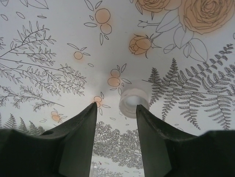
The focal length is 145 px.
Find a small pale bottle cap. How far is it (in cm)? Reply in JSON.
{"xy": [133, 102], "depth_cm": 15.7}
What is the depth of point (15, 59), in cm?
14.6
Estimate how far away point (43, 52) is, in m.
0.14
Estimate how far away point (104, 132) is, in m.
0.19
